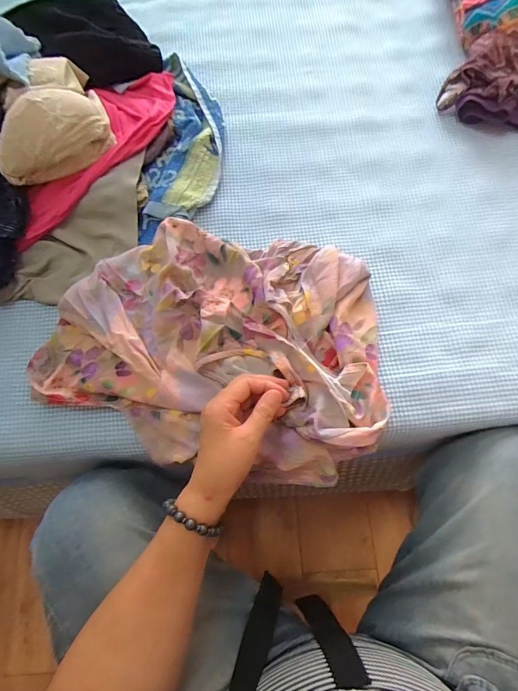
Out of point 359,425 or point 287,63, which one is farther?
point 287,63

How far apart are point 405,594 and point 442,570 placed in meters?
0.066

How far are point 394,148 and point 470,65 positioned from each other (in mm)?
142

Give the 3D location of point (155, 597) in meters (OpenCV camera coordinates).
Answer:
(-0.091, 0.222, 0.302)

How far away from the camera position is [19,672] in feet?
2.548

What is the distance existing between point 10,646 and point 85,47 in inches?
45.53

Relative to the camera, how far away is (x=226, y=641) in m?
0.374

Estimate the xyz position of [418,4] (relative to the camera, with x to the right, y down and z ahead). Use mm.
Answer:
(252, -533, 608)

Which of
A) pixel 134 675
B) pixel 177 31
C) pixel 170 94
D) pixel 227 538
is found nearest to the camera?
pixel 134 675

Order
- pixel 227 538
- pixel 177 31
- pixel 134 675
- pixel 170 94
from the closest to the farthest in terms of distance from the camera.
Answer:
pixel 134 675 → pixel 170 94 → pixel 177 31 → pixel 227 538

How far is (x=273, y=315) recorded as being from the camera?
0.399m

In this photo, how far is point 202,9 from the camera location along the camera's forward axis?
0.613 m

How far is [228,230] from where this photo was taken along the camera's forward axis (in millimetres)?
472

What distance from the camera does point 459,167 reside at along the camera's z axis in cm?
49.8

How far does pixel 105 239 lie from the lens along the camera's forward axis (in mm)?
457

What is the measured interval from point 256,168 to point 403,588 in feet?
1.872

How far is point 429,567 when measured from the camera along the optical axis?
0.389 m

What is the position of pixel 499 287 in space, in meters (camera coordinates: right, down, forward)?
(0.296, -0.069, 0.444)

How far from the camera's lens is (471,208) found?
477 mm

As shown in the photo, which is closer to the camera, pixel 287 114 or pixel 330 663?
pixel 330 663

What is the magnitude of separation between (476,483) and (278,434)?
22.8 centimetres

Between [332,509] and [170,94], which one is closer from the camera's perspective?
[170,94]

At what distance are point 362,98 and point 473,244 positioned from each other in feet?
0.898
